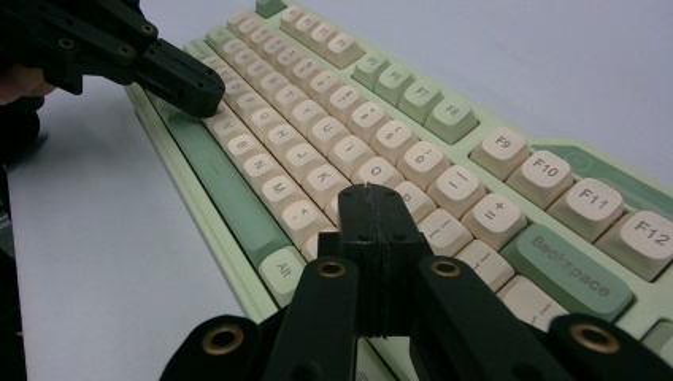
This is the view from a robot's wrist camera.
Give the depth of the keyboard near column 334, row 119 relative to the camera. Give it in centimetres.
17.5

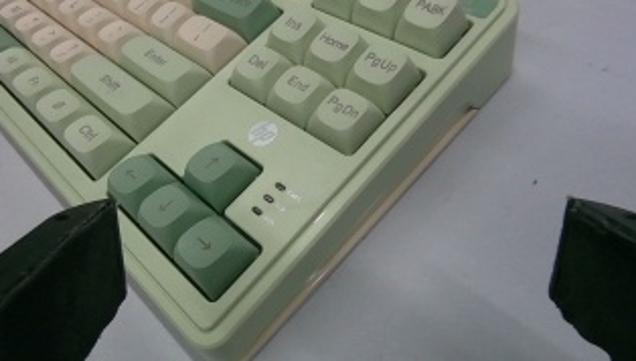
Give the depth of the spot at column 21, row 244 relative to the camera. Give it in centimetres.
6.9

